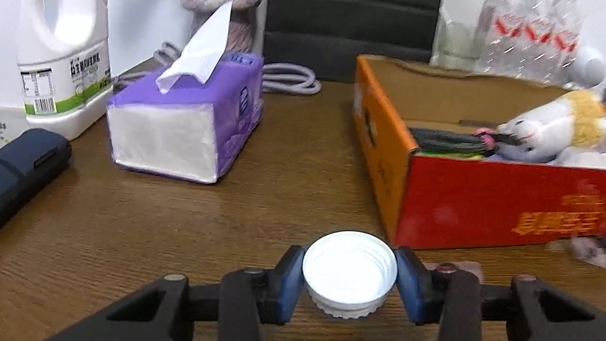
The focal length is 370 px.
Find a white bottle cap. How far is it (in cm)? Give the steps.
Position in the image: (348, 268)
Endpoints: (304, 277), (396, 272)
Size in pixels = sqrt((396 - 304)^2 + (277 - 272)^2) = 92 px
Real size: about 3.4 cm
Distance from the camera = focal length * real size / size in pixels = 370 * 3.4 / 92 = 13.7 cm
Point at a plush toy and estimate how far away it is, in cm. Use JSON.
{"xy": [576, 118], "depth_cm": 30.7}
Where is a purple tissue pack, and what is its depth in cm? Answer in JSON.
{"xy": [188, 132], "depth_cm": 24.5}
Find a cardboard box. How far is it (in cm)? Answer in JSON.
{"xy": [432, 202], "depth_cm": 21.0}
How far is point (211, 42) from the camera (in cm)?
27.5
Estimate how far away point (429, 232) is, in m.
0.223
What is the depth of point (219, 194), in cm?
26.1
